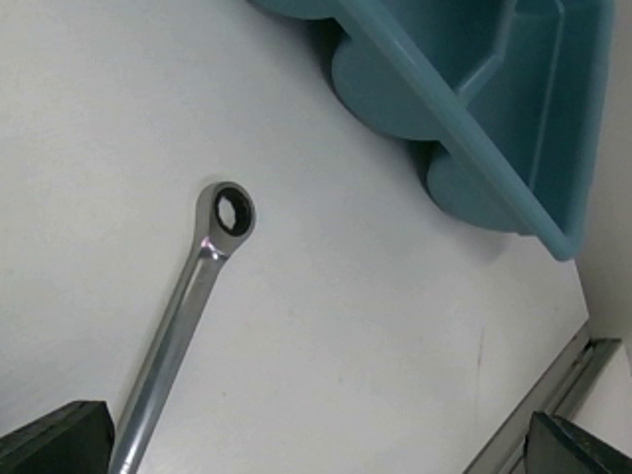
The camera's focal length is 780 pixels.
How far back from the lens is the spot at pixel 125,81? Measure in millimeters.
Roughly 424 mm from the viewpoint.
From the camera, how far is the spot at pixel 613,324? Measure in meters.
I'd say 0.872 m.
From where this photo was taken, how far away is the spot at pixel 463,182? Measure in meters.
The camera is 0.576 m from the spot at pixel 463,182.
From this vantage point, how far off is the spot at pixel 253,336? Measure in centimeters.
Maybe 46.1 cm.
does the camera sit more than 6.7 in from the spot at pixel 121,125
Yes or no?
yes
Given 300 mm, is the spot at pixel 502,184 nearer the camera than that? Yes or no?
no
